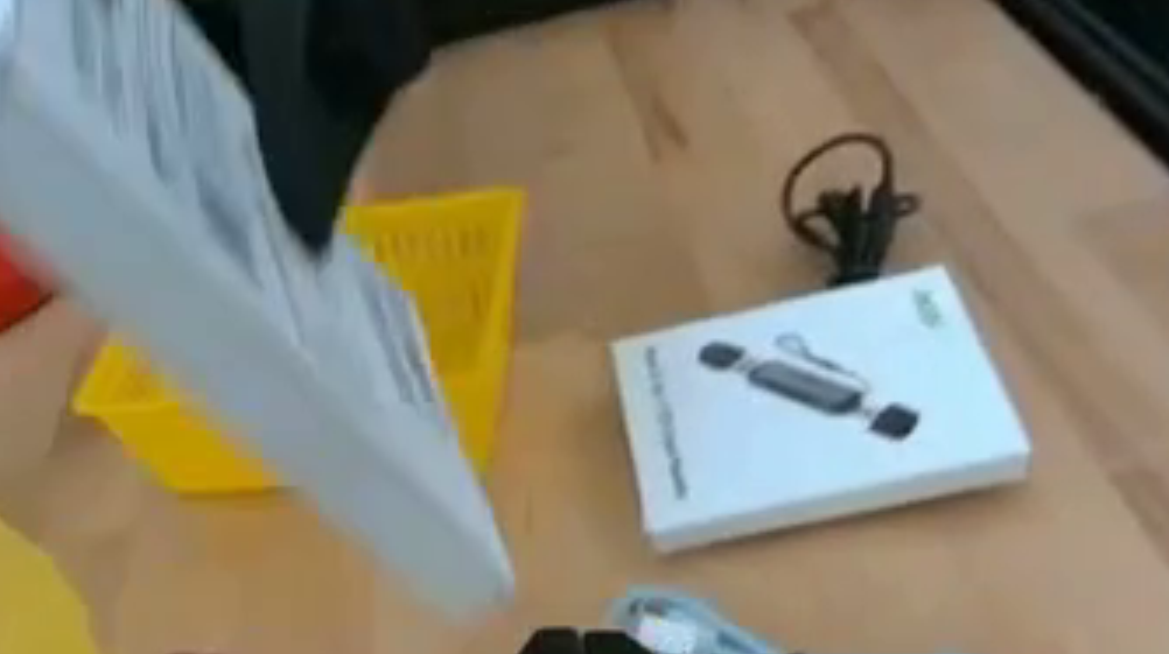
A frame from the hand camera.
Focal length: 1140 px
Operator: is the box @ column 817, row 403 over 9 cm wide
Answer in JSON.
Robot: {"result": true}
Operator: How far does the box @ column 817, row 403 lie from the point of view of this shot? (Unit: centimeters) Answer in JSON.
Robot: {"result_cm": 36.7}
